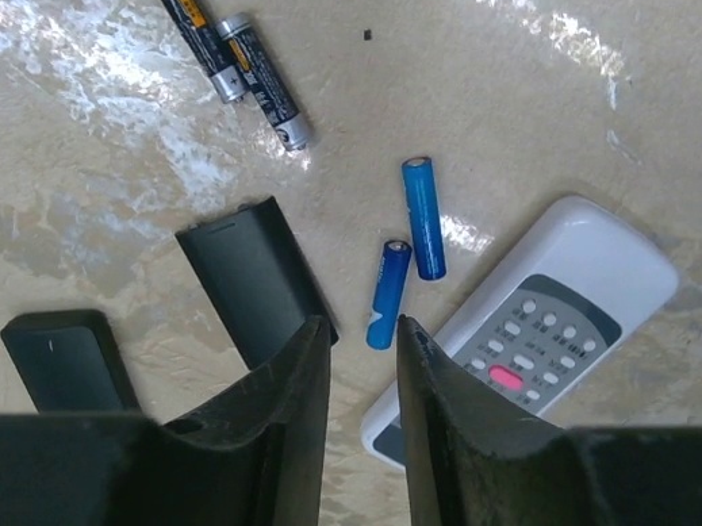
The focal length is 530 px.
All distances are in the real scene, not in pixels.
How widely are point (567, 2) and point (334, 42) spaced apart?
0.070 m

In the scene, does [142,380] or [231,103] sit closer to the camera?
[231,103]

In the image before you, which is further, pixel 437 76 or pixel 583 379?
pixel 583 379

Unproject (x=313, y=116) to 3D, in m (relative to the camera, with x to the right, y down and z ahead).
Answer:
(-0.012, -0.047, 0.173)

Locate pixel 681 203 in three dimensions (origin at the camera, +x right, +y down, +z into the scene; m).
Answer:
(0.115, -0.021, 0.180)

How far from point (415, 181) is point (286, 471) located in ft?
0.378

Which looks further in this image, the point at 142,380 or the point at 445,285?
the point at 142,380

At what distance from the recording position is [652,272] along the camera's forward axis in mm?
177

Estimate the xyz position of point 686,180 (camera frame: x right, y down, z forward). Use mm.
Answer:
(115, -28, 177)

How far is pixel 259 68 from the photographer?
0.158 metres

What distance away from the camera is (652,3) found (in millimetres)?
152

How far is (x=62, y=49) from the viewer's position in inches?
6.55

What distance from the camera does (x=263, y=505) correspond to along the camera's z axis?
63mm

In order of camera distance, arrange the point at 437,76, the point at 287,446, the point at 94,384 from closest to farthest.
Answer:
the point at 287,446
the point at 437,76
the point at 94,384

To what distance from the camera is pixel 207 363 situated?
0.223 m

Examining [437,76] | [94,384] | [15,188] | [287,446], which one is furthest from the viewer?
[94,384]

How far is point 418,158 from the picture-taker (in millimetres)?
177

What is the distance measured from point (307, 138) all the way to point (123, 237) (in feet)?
0.264

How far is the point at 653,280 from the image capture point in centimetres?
17.8

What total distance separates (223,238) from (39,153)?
0.068 m

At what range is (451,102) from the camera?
0.552 ft

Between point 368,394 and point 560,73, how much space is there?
0.472 ft

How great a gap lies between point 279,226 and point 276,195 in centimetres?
1.1
